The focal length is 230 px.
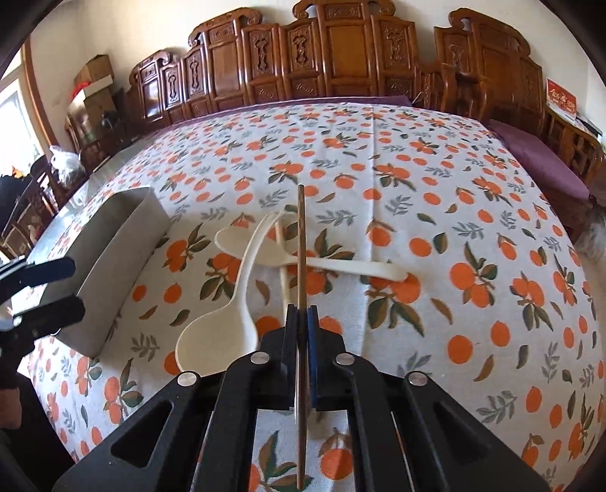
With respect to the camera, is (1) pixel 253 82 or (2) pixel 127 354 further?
(1) pixel 253 82

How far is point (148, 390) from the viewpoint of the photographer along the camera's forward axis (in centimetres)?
13.2

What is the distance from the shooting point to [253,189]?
27.4 cm

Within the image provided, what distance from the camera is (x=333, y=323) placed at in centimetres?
15.5

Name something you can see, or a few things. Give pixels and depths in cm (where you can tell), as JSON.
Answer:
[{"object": "brown chopstick", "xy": [300, 242]}, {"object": "pale chopstick", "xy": [285, 283], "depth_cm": 17.9}]

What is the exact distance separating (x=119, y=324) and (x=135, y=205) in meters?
0.175

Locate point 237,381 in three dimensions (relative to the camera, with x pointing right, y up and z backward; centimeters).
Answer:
(-2.1, -4.1, -6.6)

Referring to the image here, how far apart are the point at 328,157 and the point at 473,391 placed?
1.023 feet

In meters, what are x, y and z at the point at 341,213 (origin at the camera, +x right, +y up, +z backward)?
(0.039, 0.041, -0.224)

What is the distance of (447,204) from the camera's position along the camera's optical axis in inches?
8.40

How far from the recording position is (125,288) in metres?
0.192

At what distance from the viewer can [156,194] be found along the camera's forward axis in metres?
0.328

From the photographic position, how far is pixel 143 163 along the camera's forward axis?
0.475 metres

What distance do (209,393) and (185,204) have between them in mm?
279

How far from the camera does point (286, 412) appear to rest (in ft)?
0.391

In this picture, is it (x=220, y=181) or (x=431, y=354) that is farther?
(x=220, y=181)

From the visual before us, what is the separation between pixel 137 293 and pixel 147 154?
544 millimetres

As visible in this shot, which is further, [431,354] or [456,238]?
[456,238]
